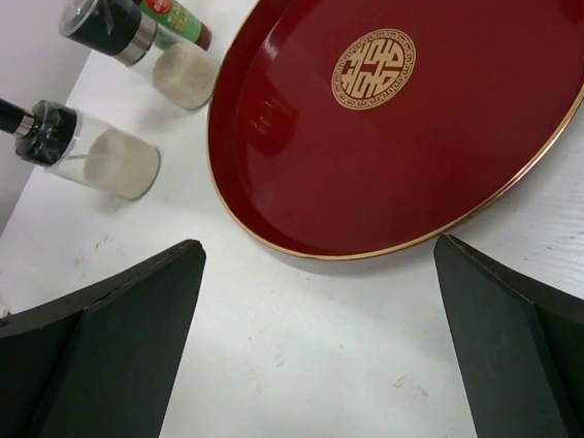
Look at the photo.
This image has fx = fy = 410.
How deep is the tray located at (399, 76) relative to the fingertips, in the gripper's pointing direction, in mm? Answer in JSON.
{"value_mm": 168}
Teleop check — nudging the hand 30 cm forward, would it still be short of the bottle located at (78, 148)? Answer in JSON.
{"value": false}
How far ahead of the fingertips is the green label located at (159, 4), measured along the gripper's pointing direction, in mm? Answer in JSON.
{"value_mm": 328}
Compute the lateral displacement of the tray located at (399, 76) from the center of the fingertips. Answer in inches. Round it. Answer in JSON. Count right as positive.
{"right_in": 2}
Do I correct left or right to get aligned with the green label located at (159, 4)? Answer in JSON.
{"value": "left"}
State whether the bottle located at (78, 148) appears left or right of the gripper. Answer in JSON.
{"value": "left"}
